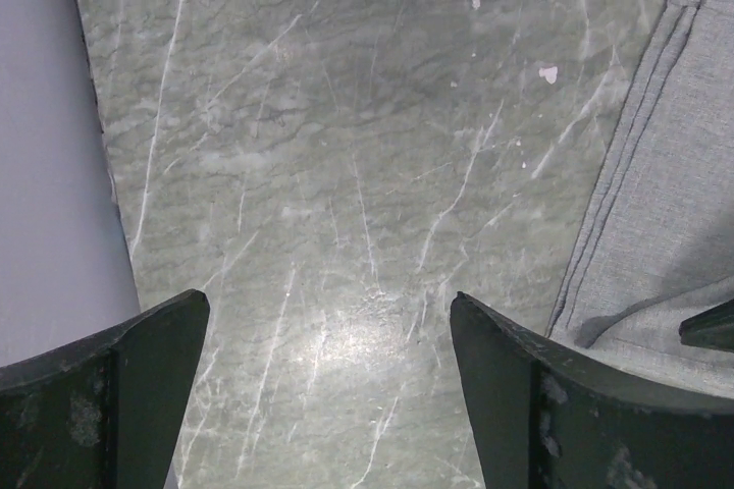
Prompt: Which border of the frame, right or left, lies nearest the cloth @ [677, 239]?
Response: right

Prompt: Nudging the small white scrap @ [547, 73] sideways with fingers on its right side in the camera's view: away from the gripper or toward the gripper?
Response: toward the gripper

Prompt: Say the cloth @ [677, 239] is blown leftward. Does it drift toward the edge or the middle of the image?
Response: the middle

